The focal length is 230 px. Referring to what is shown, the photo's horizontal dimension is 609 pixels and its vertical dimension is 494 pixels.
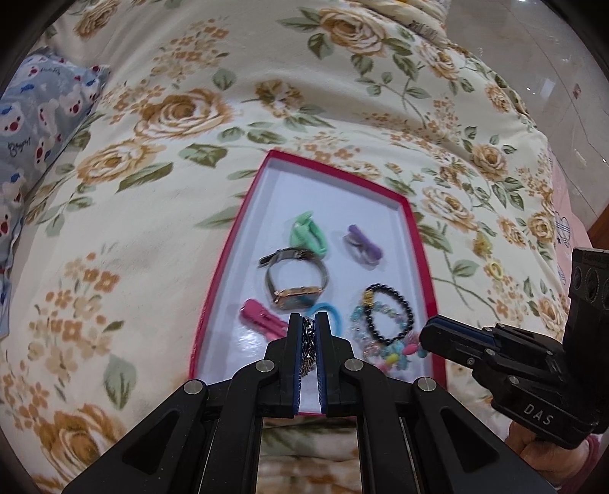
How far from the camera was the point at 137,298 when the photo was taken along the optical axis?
0.574 ft

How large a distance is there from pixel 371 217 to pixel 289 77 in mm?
331

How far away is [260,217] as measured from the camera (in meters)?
0.25

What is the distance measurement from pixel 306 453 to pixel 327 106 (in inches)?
22.16

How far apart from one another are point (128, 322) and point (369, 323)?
0.23m

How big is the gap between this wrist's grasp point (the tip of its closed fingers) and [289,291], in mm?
57

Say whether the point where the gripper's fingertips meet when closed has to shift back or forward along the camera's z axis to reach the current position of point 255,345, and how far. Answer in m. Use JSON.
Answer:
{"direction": "forward", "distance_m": 0.040}

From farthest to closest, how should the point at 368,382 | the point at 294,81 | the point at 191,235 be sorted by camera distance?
the point at 294,81 → the point at 191,235 → the point at 368,382

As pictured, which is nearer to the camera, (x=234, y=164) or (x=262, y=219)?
(x=262, y=219)

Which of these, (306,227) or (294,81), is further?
(294,81)

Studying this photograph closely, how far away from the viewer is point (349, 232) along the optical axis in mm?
264

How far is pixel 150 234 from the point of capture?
21.2cm

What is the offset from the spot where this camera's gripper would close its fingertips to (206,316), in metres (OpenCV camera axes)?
(-0.073, 0.006, 0.025)

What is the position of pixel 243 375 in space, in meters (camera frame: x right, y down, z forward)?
(-0.023, 0.041, 0.073)

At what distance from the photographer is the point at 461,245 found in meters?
0.34

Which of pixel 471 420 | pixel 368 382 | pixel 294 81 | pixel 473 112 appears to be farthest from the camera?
pixel 473 112

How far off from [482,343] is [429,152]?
21.85 inches

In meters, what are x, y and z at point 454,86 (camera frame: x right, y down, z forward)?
(0.406, -0.485, 0.417)

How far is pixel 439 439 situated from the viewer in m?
0.04

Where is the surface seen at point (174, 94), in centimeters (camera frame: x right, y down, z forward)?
(-25.0, -30.9, 30.0)

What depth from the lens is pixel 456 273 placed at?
0.30 m

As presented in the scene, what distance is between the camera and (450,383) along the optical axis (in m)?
0.19

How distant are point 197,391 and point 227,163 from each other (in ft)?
1.04

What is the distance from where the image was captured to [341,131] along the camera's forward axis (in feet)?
1.43

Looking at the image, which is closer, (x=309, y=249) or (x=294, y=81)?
(x=309, y=249)

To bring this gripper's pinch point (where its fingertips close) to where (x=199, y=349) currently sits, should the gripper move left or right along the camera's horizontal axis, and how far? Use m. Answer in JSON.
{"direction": "left", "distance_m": 0.075}

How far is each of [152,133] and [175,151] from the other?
0.08 m
